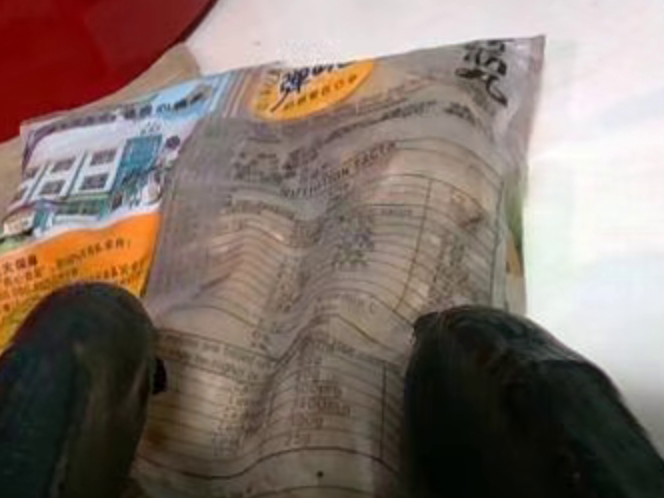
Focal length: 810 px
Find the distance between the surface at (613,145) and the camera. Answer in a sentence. It's 153 millimeters away.
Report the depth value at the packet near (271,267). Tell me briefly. Around 132 millimeters.
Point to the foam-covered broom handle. This photo doesn't show any foam-covered broom handle.
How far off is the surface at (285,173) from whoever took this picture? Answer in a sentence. I'd estimate 154 millimeters.
